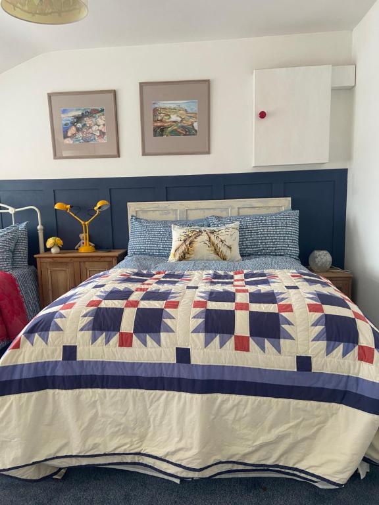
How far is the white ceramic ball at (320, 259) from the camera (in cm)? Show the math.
Edges: (308, 261), (332, 261)
Real size ≈ 21.2 cm
Size in pixels = 332 − 308 = 24 px
Focal length ≈ 350 px
Distance = focal length × real size ÷ size in pixels = 350 × 21.2 ÷ 24 = 309.2 cm
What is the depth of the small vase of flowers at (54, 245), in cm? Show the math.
Edges: (45, 244), (63, 244)
Real size ≈ 16.6 cm
Size in pixels = 63 − 45 = 18 px
Distance = focal length × real size ÷ size in pixels = 350 × 16.6 ÷ 18 = 322.8 cm
